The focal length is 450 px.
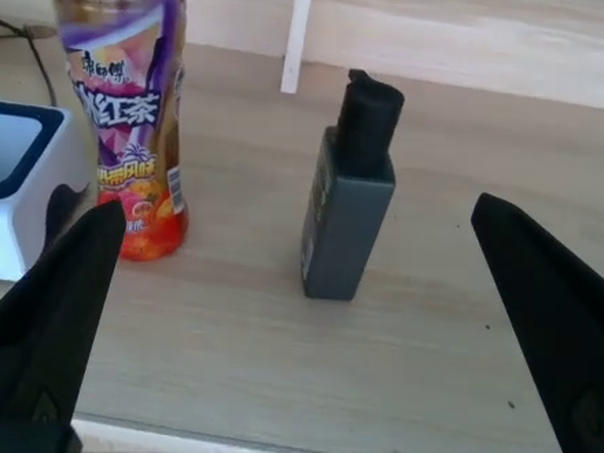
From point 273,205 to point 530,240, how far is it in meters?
0.284

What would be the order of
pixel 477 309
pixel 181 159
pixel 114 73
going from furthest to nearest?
pixel 181 159 → pixel 477 309 → pixel 114 73

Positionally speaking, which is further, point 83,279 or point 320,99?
point 320,99

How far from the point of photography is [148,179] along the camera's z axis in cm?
26.3

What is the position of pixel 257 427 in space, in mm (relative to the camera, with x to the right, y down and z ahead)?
(-24, 107, 240)

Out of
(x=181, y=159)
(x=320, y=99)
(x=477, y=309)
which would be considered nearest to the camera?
(x=477, y=309)

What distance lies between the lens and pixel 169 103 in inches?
9.58

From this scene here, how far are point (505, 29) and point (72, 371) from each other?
614mm

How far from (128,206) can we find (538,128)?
0.495 meters

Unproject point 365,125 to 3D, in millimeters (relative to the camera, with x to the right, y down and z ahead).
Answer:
(34, -54, 244)

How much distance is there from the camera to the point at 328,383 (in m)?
0.267

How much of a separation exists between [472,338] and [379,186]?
137mm

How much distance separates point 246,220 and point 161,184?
9.6 centimetres

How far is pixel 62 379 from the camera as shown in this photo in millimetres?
80

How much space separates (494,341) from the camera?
12.27 inches

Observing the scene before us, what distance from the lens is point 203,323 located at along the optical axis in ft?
0.928

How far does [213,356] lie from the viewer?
26.8 cm

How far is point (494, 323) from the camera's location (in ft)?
1.060

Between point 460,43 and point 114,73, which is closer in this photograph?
point 114,73

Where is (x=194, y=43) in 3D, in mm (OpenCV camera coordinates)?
(-145, -246, 600)

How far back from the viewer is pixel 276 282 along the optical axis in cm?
31.7

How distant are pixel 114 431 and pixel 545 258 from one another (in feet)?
0.725
